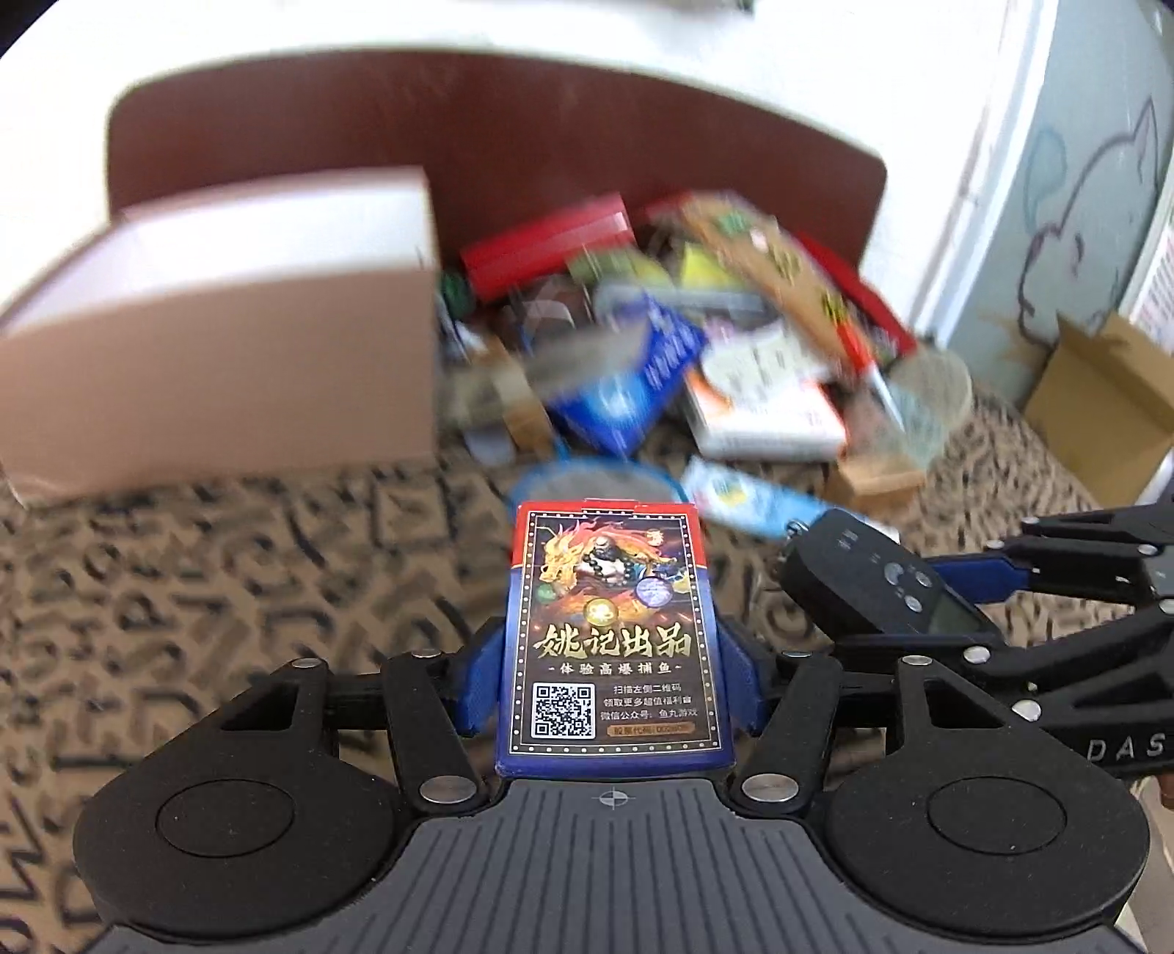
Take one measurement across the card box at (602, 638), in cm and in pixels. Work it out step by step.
Physical size: about 5.2 cm
Edge pixels: (506, 638), (716, 638)
Size in the image = 716 - 506 = 210 px
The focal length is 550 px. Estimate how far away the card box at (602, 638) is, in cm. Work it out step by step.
Distance = focal length * physical size / size in the image = 550 * 5.2 / 210 = 13.6 cm
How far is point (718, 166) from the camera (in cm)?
48.3
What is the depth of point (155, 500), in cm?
23.1
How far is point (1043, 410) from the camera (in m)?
0.954
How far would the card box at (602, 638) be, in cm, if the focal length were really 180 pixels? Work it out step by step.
Distance = focal length * physical size / size in the image = 180 * 5.2 / 210 = 4.5 cm
